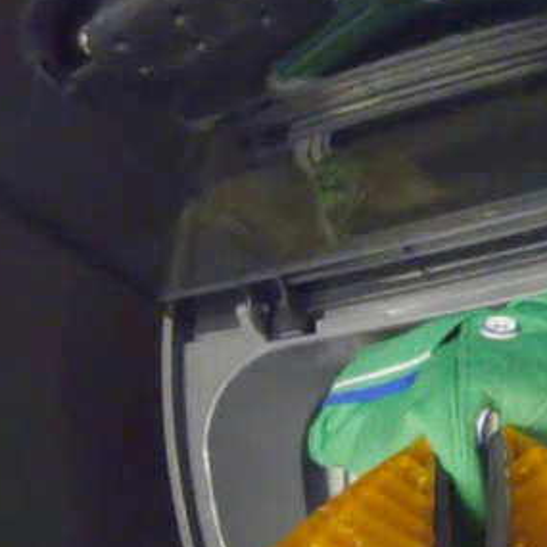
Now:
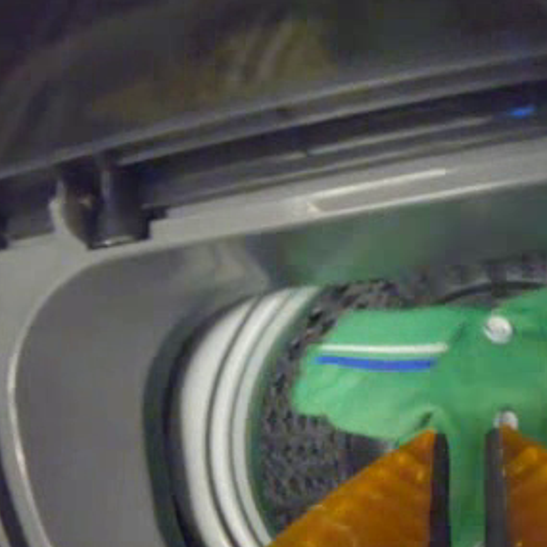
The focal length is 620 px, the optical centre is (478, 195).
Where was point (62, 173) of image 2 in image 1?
[248, 290]
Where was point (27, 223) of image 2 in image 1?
[211, 321]
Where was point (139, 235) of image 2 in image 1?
[305, 330]
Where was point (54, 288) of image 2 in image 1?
[236, 371]
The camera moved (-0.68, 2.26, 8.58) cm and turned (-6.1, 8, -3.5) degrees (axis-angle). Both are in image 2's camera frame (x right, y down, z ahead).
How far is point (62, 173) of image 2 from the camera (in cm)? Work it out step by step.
Same point in image 1: (248, 290)
Lens distortion: too large to triangulate
Estimated depth ≈ 18.5 cm
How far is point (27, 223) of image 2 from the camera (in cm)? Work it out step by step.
Same point in image 1: (211, 321)
Lens distortion: too large to triangulate
Estimated depth ≈ 19.9 cm
